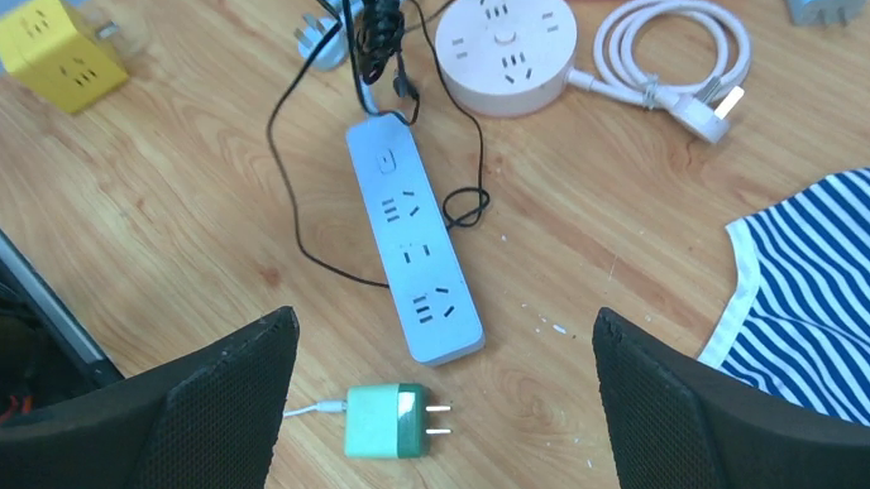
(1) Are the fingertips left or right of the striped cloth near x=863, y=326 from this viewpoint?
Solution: left
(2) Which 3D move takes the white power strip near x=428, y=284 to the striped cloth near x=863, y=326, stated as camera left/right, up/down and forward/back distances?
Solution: 9.8 inches right, 0.9 inches down, 0.8 inches back
